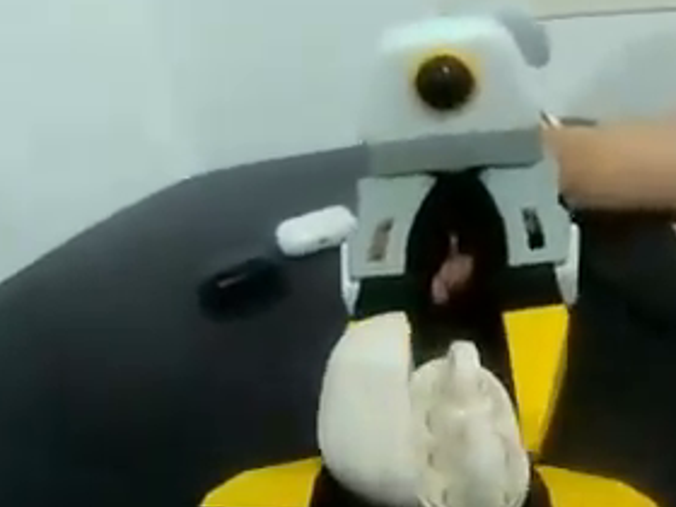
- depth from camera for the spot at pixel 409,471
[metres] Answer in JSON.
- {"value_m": 0.101}
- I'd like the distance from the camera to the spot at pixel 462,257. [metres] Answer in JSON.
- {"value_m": 0.232}
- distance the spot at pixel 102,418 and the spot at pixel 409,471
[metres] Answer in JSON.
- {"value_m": 0.178}
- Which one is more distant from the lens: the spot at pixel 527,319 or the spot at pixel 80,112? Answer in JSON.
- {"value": "spot at pixel 80,112"}
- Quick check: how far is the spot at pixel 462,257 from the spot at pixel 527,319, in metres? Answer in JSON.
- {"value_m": 0.086}
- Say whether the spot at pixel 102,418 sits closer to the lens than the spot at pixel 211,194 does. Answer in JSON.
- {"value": true}
